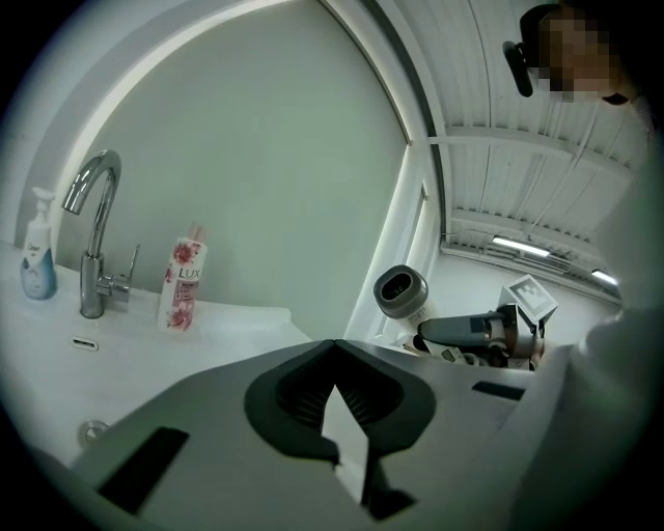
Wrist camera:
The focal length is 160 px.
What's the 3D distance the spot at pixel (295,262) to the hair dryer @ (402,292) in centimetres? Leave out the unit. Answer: 53.7
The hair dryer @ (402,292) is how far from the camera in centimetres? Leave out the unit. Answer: 16.7
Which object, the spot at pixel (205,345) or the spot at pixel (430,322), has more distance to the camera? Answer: spot at pixel (205,345)
